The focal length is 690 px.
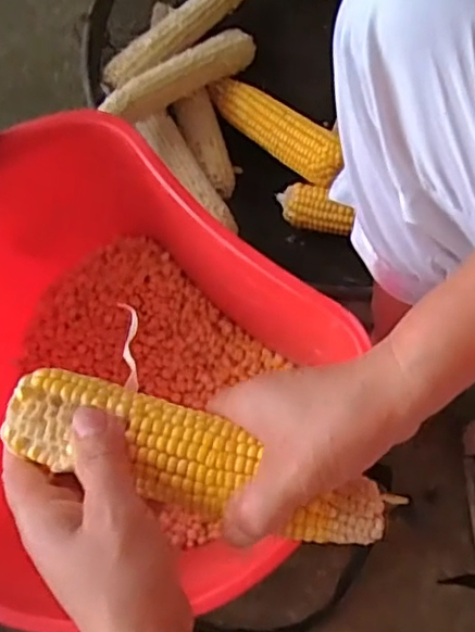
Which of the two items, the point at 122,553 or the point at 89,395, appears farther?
the point at 89,395

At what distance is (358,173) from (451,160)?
7.7cm

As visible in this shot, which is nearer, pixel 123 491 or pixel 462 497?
pixel 123 491

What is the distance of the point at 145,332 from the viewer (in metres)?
0.64

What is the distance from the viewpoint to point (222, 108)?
0.71 meters

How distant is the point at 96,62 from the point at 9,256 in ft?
0.68

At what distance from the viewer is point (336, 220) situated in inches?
26.55

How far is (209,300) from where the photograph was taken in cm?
64.4

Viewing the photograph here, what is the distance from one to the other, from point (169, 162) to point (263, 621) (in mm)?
431

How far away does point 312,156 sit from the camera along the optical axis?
654 mm

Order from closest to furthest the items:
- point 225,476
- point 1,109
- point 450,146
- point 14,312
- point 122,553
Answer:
point 122,553 → point 225,476 → point 450,146 → point 14,312 → point 1,109

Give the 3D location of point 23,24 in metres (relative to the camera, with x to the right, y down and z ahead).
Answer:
(-0.230, -0.316, 0.782)

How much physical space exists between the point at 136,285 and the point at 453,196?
340 mm

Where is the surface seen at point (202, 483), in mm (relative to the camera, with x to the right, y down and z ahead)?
(-16, 78, 320)

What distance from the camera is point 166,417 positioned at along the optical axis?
332 mm

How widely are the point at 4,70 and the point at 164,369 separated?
0.37m

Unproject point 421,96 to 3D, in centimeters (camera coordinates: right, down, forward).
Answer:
(9.3, -11.1, 34.8)

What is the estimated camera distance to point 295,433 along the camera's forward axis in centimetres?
30.2

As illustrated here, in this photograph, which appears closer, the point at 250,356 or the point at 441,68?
the point at 441,68

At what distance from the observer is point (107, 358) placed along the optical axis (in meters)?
0.65

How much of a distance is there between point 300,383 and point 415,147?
14.9 cm

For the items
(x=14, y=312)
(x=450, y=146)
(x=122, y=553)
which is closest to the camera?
(x=122, y=553)

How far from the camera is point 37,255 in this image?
2.030 feet
